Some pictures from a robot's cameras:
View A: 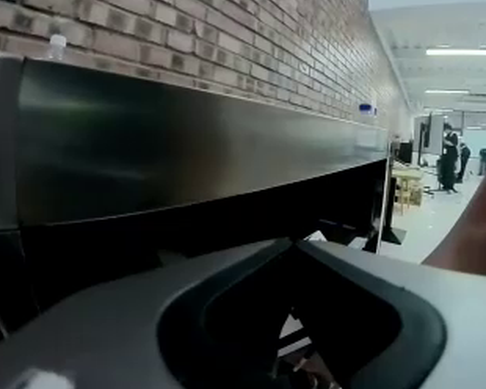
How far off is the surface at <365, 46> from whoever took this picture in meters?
1.90
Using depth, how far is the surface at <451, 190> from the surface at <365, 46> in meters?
3.71
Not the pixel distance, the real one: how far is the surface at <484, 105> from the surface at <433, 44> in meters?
2.23
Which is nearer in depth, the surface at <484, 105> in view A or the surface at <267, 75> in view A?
surface at <267, 75> in view A
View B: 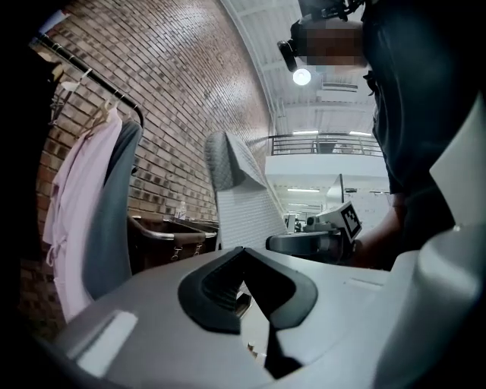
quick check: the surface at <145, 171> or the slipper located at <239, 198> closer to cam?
slipper located at <239, 198>
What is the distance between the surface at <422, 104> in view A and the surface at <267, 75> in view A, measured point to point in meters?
4.71
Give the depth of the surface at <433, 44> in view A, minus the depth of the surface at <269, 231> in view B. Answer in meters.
2.02
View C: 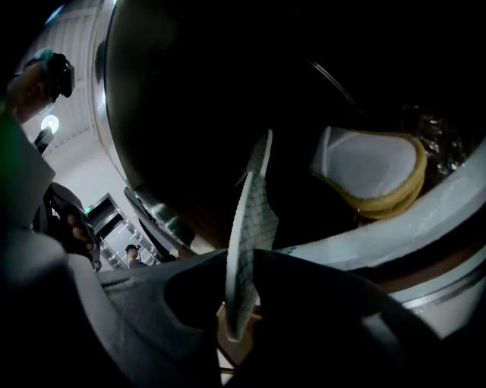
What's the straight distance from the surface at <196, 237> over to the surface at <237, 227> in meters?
0.14
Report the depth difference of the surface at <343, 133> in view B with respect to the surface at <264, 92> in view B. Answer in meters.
-0.54
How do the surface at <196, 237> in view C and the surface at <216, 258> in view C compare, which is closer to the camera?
surface at <216, 258> in view C
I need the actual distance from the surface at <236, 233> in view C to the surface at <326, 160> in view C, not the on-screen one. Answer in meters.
0.15
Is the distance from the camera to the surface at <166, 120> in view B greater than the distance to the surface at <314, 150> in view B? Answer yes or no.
no
